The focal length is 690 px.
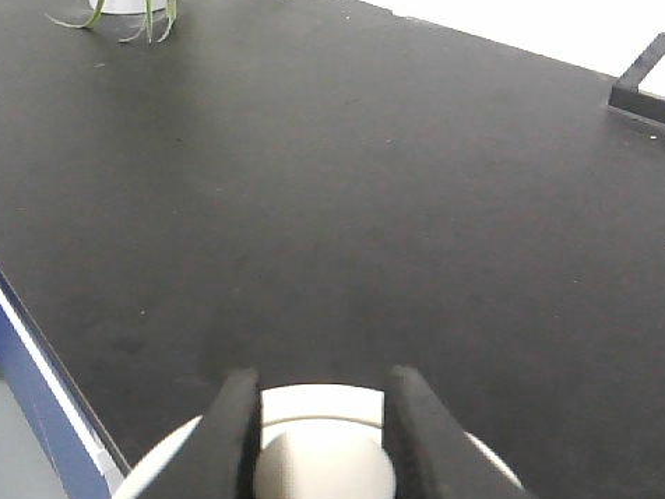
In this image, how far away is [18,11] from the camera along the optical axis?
3.835 feet

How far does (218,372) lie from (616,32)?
2.255 feet

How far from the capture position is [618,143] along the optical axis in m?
0.722

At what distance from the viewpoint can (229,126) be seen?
2.529 ft

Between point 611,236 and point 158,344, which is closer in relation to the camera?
point 158,344

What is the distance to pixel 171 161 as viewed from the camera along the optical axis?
70.0 cm

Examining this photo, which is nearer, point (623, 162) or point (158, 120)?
point (623, 162)

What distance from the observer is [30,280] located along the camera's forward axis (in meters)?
0.531

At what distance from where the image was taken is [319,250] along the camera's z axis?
56.3 cm

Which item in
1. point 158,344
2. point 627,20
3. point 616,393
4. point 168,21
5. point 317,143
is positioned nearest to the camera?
point 616,393

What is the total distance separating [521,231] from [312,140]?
258 millimetres

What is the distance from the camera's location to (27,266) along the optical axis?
1.795ft

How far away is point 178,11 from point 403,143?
0.622m

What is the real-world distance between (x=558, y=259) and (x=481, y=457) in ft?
1.613

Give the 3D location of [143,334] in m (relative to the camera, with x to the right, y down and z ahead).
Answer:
(-0.132, 0.059, 0.478)

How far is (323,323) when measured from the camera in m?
0.487

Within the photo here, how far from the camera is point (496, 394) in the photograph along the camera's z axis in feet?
1.409

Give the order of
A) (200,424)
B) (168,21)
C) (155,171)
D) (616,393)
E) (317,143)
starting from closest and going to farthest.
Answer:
(200,424), (616,393), (155,171), (317,143), (168,21)

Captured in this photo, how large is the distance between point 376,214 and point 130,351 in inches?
9.82

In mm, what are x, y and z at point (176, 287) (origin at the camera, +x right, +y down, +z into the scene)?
(-119, 29, 523)

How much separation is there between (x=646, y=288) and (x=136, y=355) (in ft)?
1.215

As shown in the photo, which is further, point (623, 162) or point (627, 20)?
point (627, 20)

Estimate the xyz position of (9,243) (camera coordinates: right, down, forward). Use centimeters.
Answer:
(-27.1, -0.5, 57.4)
